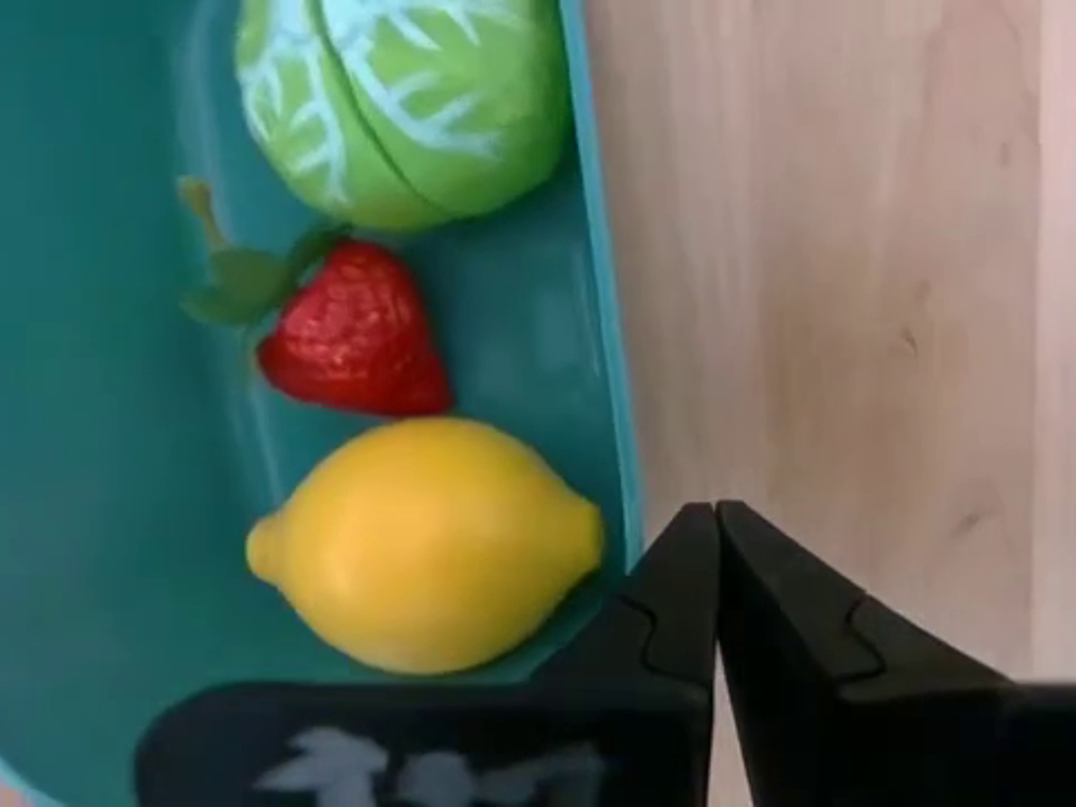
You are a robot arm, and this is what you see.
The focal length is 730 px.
(1) Camera directions only: what left/right, up/down and forward/back move takes the yellow lemon located at 424,550 to the toy strawberry located at 350,359? Answer in mm. Use signs: + is right and up and forward.
Solution: (-19, 30, 20)
(2) Is the yellow lemon thinner than 60 millimetres across?
Solution: yes
